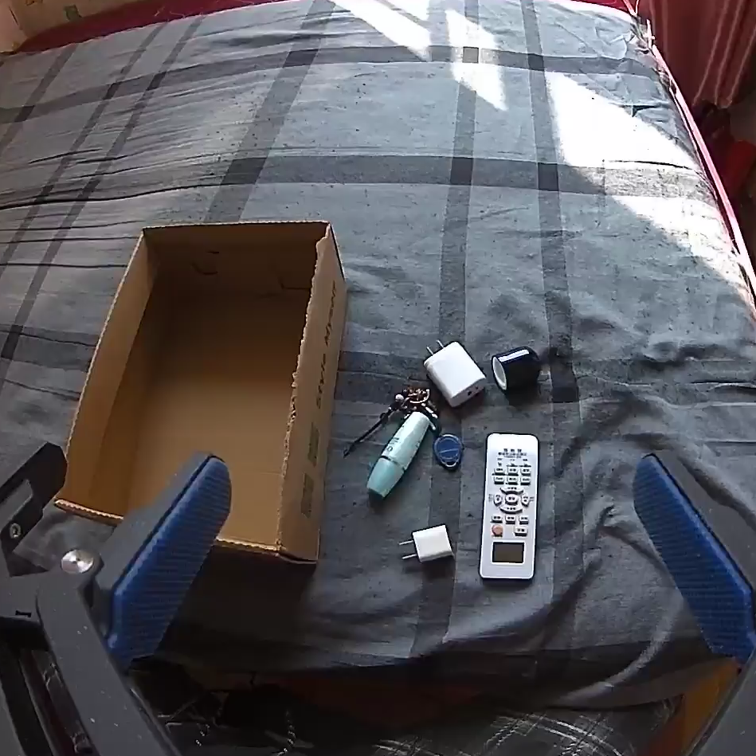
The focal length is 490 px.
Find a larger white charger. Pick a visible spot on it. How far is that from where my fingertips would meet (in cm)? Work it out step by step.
Where the fingertips would meet: pixel (440, 450), depth ≈ 12.9 cm
Larger white charger: pixel (456, 373), depth ≈ 47.4 cm
Ahead = object depth - fingertip depth = 47.4 - 12.9 = 34.5 cm
Right of the fingertips ≈ 1.8 cm
Down from the fingertips ≈ 2.0 cm
Distance = √(ahead² + right² + down²) = √(34.5² + 1.8² + 2.0²) = 34.6 cm
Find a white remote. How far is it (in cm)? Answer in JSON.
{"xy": [510, 507], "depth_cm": 41.1}
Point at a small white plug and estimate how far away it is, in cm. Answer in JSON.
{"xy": [430, 544], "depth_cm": 38.8}
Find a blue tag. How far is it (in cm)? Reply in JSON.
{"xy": [448, 451], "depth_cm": 45.1}
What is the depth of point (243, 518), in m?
0.417
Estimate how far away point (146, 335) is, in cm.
47.1
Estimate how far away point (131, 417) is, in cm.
43.5
